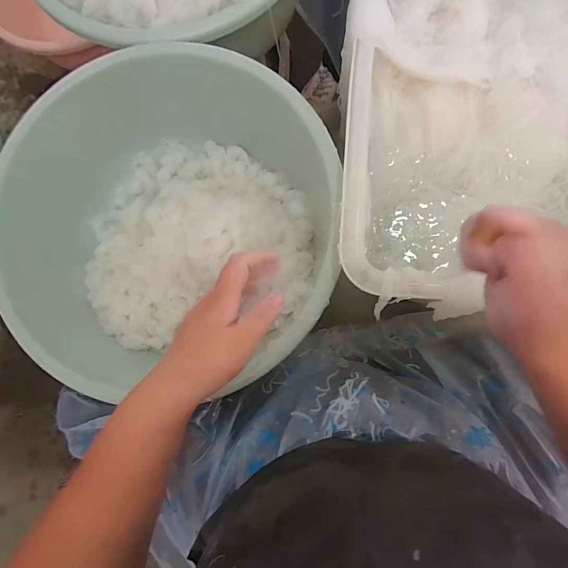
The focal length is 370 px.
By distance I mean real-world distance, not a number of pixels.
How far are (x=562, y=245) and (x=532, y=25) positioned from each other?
0.468 m

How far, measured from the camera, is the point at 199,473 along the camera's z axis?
451mm

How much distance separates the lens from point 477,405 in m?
0.422

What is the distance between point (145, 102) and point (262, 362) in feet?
1.552

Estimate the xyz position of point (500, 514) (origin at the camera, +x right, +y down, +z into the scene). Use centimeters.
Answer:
(12.3, 13.1, 19.9)

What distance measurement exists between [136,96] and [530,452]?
0.739 meters

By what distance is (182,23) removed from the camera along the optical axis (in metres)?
0.535

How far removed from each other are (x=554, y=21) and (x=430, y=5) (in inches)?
6.60

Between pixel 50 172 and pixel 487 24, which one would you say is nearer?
pixel 487 24

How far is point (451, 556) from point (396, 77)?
53.8cm

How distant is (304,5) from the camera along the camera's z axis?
0.633m

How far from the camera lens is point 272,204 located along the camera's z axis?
1.846 feet

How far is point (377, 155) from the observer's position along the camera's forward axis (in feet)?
1.693

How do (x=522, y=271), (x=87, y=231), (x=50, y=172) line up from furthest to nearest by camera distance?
1. (x=87, y=231)
2. (x=50, y=172)
3. (x=522, y=271)

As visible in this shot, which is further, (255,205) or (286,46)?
(286,46)

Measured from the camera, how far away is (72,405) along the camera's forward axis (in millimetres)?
484

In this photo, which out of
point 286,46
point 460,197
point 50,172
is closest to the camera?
point 460,197

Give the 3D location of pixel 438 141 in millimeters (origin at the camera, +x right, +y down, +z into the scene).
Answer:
(215, -198, 505)

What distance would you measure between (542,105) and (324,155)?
1.013 ft

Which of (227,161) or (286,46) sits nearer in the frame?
(227,161)

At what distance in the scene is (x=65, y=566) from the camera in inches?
10.45

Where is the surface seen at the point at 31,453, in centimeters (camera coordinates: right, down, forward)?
(-67.1, 45.4, 101.5)

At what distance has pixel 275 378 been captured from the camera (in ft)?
1.853
